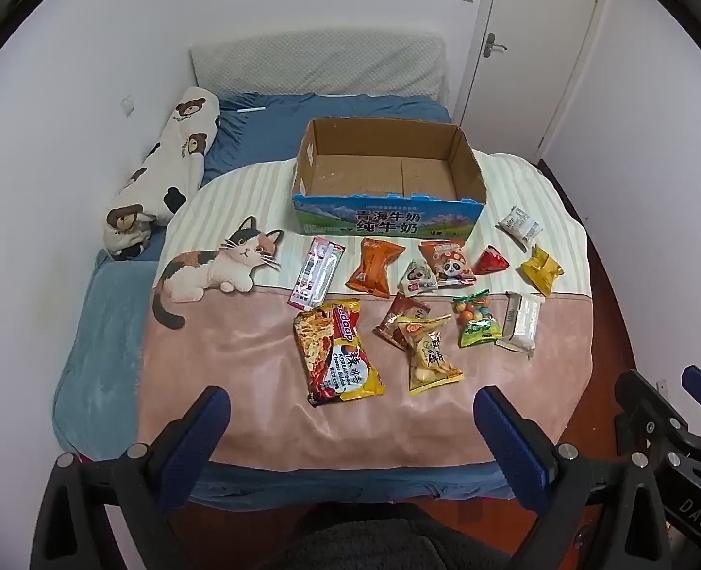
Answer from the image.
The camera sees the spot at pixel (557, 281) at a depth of 35.5 cm.
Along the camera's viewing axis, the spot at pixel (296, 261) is 35.0 cm out.
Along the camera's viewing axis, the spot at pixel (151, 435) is 25.8 cm out.
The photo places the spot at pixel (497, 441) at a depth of 8.5 cm.
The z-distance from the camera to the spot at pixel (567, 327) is 33.2 cm.
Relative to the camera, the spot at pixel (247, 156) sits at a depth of 110.5 cm.
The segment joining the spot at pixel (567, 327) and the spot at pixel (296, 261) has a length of 37.7 cm.
